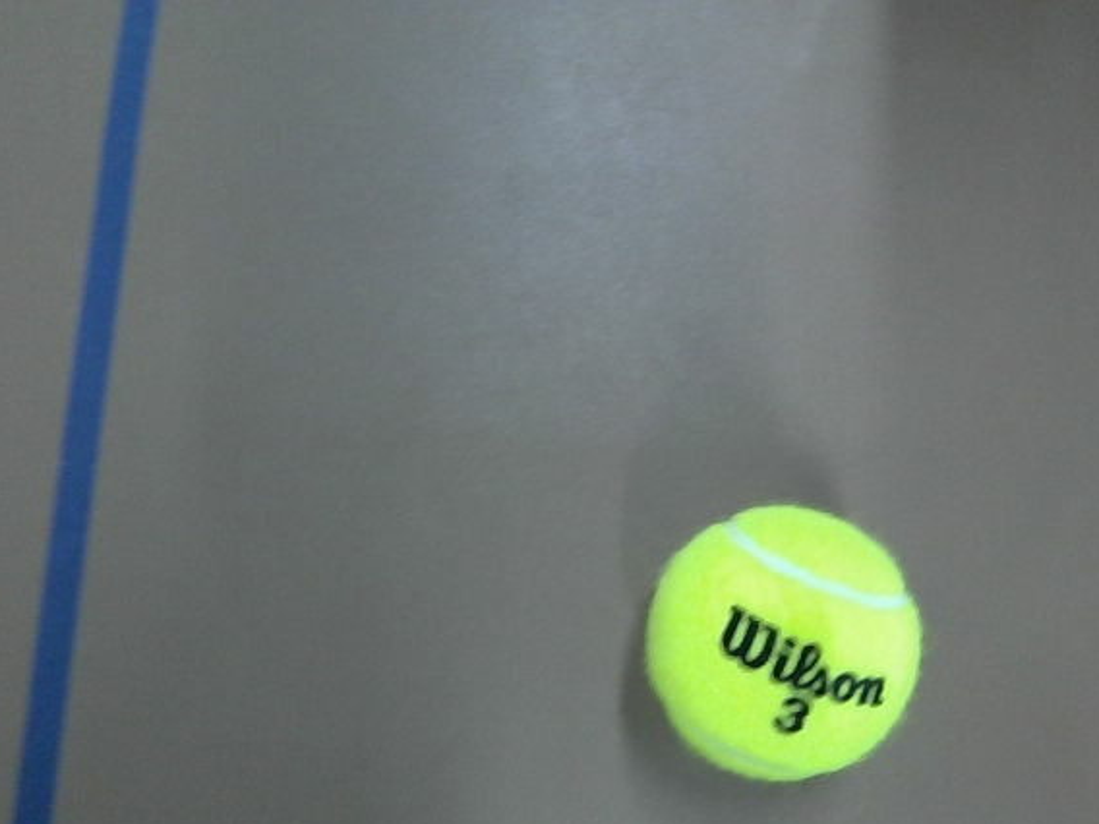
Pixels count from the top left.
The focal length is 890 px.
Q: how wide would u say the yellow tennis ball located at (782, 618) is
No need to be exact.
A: 0.07 m
